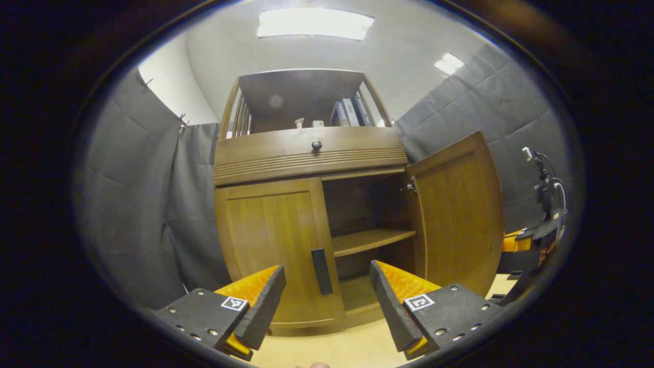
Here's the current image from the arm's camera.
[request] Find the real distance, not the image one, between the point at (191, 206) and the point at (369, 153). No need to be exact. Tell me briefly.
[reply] Somewhere around 692 millimeters.
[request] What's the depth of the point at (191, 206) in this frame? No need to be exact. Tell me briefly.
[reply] 504 millimeters.
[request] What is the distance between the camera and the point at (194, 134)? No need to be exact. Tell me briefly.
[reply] Roughly 559 millimeters.
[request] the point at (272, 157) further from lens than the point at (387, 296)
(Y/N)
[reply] Y.
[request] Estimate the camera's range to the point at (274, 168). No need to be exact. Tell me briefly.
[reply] About 254 millimeters.
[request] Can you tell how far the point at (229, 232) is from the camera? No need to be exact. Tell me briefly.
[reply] Looks like 207 millimeters.
